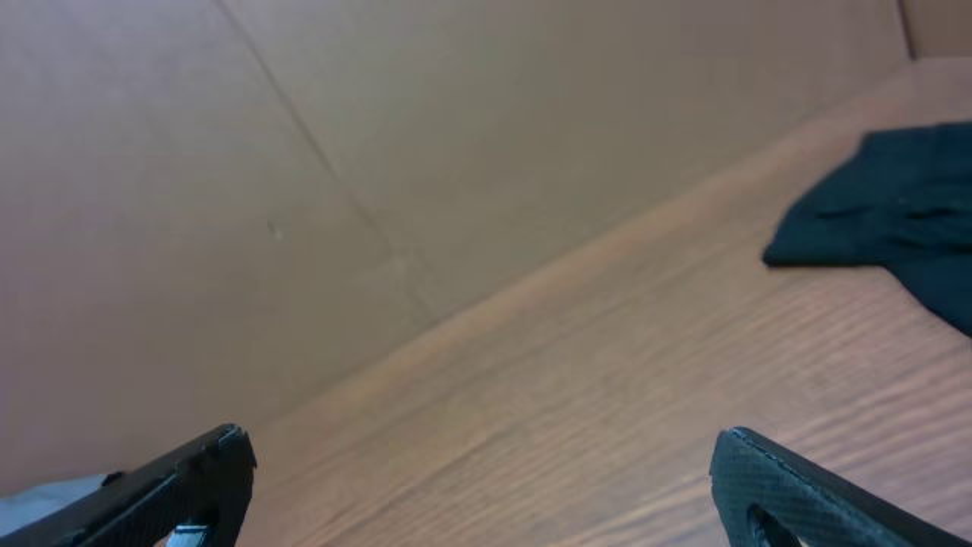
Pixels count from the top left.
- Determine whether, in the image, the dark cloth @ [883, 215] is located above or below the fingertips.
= above
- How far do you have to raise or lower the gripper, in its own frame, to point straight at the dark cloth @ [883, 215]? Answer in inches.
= down: 1.7
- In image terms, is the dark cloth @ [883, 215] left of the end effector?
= no
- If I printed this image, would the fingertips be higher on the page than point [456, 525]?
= yes
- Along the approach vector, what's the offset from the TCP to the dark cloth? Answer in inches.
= 11.2
